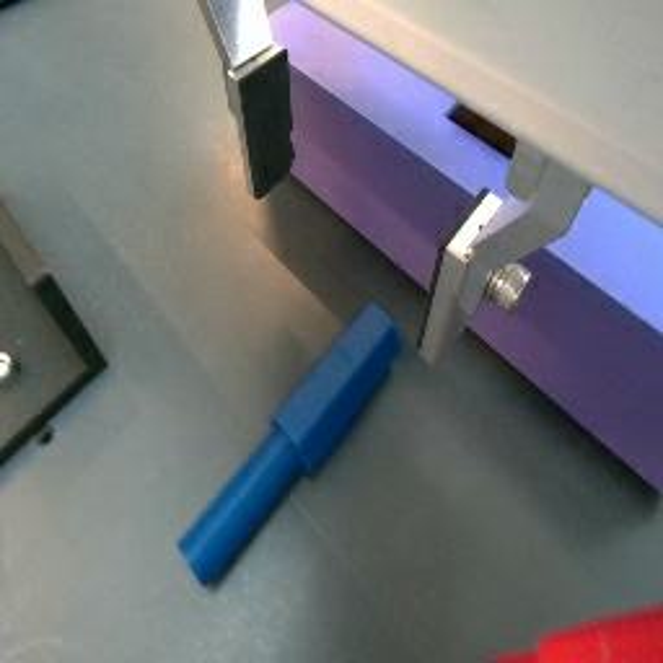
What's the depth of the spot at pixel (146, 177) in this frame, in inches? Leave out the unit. 9.0
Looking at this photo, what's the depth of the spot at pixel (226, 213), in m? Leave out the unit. 0.216
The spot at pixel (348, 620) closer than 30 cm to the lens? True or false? True.
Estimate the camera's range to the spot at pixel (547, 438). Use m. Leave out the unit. 0.164
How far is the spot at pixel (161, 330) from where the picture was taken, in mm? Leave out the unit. 185
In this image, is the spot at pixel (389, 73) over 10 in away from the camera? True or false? False.
